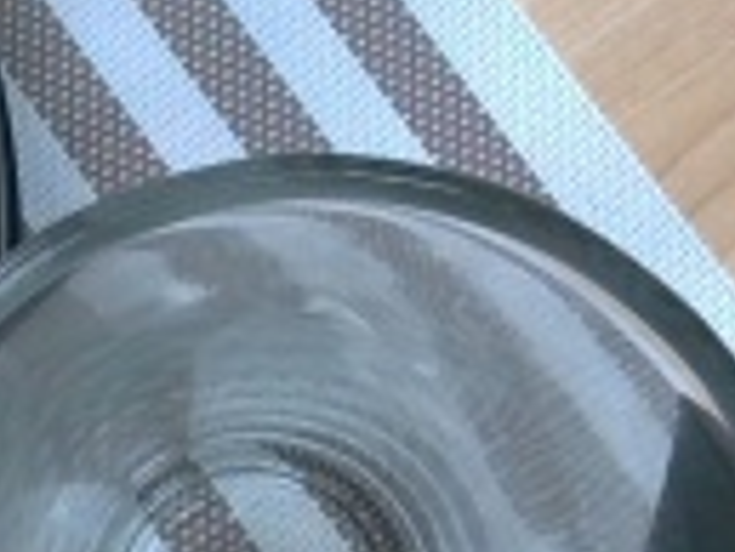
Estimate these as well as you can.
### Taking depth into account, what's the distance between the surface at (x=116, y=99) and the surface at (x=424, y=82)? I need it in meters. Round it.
0.05 m

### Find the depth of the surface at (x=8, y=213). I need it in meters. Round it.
0.16 m

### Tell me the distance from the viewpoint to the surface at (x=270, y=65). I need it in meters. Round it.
0.20 m

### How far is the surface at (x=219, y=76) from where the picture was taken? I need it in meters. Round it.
0.20 m

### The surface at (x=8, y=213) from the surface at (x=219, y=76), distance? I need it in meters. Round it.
0.05 m

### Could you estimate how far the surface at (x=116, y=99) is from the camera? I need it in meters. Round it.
0.19 m

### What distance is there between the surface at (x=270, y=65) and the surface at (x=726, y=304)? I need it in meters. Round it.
0.08 m

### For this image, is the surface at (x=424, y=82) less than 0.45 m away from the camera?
yes

